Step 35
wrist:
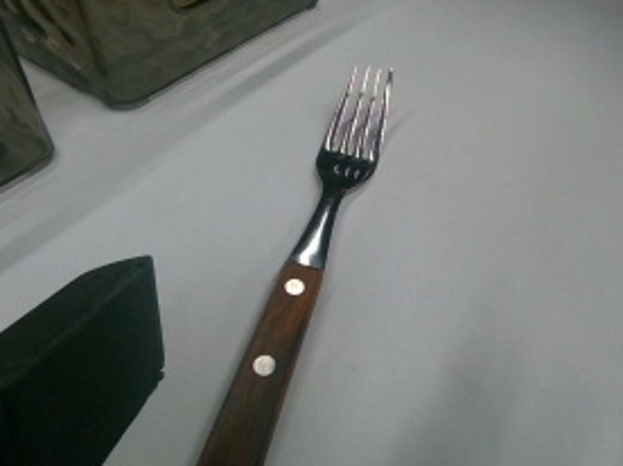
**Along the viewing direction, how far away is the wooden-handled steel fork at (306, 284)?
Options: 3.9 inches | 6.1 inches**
6.1 inches

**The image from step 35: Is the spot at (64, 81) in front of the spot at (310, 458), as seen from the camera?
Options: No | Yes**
No

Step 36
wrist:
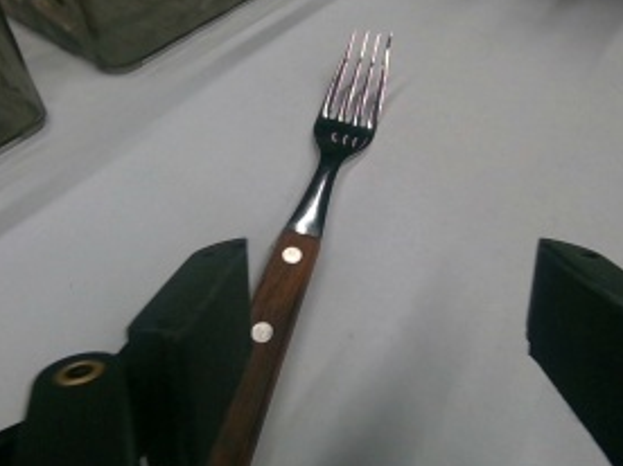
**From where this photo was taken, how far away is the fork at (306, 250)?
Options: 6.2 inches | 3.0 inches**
6.2 inches

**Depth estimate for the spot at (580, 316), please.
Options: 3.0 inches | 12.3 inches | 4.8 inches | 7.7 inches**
3.0 inches

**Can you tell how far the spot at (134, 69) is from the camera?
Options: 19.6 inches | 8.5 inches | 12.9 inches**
8.5 inches

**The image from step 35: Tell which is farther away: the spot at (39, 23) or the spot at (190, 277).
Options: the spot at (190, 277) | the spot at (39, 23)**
the spot at (39, 23)

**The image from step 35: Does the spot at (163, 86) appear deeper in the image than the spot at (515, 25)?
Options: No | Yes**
No

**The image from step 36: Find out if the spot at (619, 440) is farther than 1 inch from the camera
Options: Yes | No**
Yes

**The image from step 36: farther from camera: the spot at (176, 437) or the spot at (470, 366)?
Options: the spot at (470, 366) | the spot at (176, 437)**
the spot at (470, 366)

